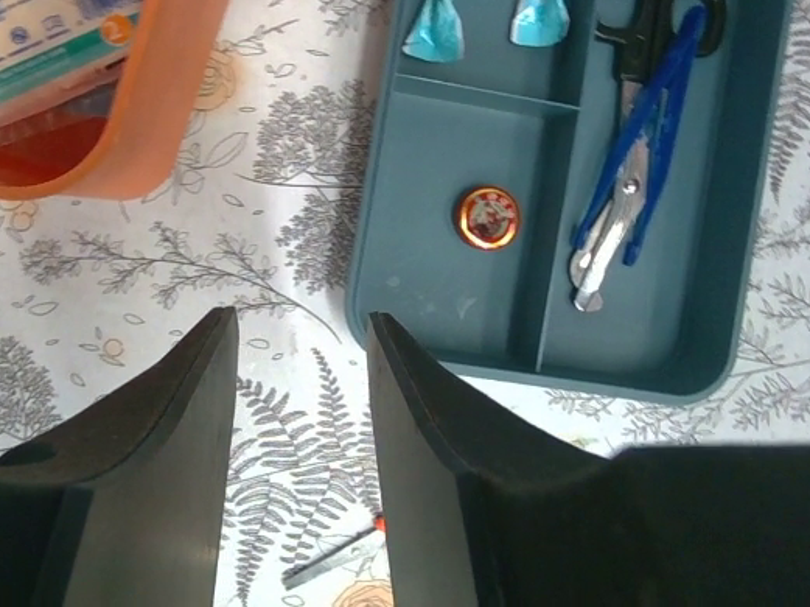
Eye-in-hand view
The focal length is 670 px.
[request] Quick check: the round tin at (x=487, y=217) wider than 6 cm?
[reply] no
